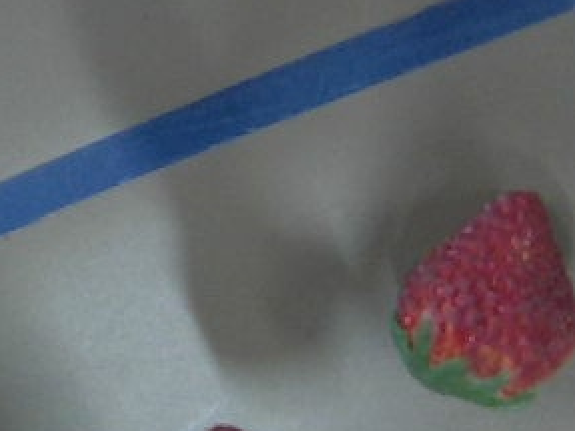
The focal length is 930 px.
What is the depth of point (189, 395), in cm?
19.7
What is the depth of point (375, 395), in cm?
19.2
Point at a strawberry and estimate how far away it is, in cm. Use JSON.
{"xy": [487, 325], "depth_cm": 15.7}
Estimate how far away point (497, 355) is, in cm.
15.7
